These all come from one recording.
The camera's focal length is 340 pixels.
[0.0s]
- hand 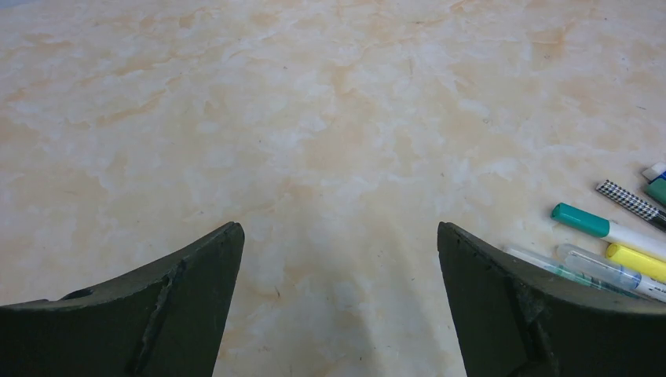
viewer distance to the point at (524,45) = 30.5 cm
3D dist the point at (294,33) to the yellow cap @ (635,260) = 30.9 cm
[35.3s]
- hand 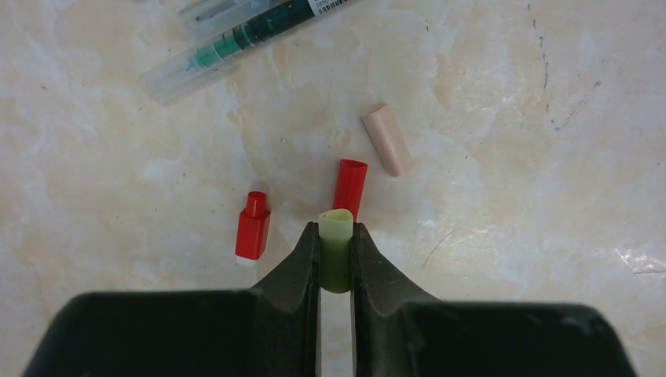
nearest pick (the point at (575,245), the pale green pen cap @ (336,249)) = The pale green pen cap @ (336,249)
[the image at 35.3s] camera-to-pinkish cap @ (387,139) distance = 14.5 cm
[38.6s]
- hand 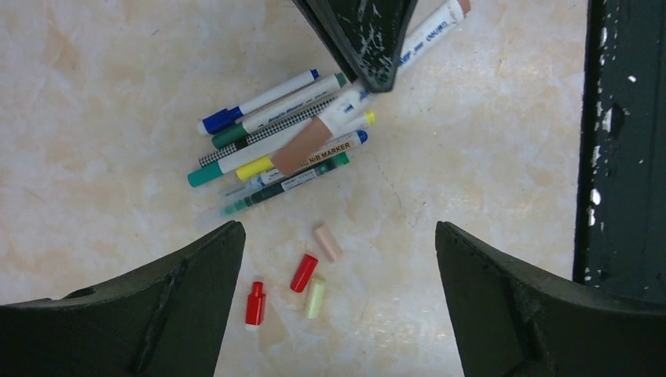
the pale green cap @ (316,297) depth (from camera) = 27.6 cm
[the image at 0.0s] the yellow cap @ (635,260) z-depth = 20.1 cm
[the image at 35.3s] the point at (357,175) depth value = 15.4 cm
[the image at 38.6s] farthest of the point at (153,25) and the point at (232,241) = The point at (153,25)
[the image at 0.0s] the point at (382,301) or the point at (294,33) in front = The point at (382,301)
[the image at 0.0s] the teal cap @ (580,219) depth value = 21.2 cm
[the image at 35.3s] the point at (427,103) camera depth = 14.6 cm
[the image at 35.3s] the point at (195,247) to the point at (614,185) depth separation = 4.1 cm
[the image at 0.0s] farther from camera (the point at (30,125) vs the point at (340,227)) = The point at (30,125)
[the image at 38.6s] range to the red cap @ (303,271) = 27.8 cm
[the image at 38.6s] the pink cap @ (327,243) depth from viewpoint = 27.5 cm
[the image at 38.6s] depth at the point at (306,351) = 28.6 cm
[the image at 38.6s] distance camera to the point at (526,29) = 26.9 cm
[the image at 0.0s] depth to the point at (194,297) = 10.0 cm
